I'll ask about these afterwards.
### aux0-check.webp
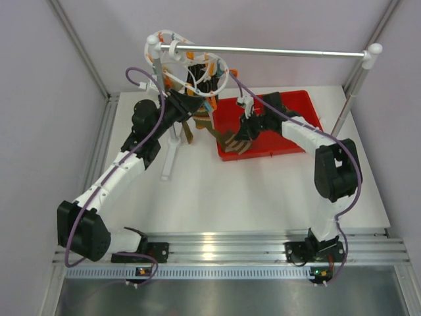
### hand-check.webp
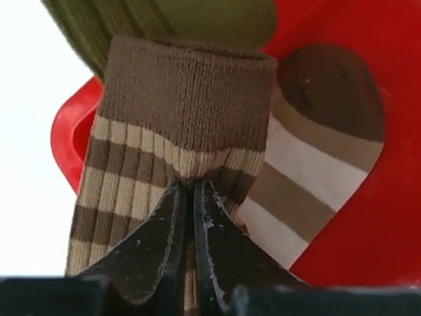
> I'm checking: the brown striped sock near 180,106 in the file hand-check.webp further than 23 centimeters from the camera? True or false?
false
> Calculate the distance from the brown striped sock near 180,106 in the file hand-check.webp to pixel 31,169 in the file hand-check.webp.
20.2 centimeters
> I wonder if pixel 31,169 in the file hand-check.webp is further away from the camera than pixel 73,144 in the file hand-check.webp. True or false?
true
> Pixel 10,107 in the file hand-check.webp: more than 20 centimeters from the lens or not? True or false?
true
